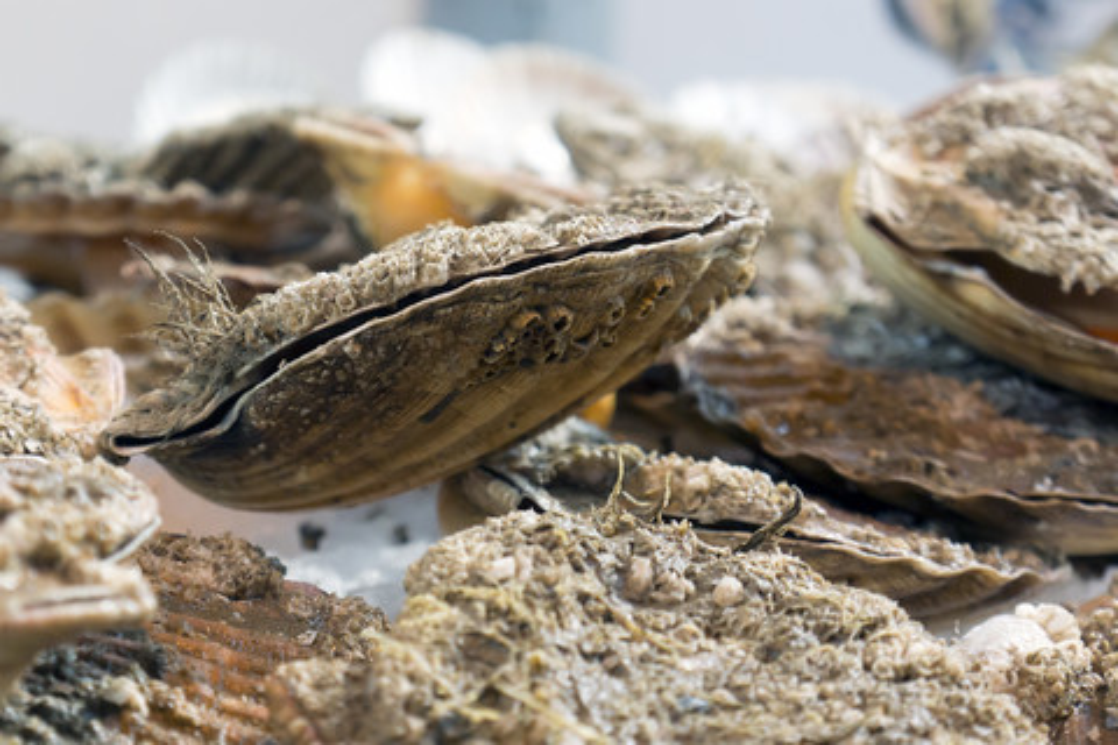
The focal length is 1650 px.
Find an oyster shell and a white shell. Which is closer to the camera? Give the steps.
Oyster shell: pixel (439, 350), depth ≈ 26.8 cm
White shell: pixel (783, 117), depth ≈ 56.5 cm
Compare the depths: 26.8 < 56.5
Closer: oyster shell
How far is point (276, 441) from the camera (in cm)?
27.5
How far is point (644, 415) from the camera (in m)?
0.335
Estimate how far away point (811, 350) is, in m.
0.341
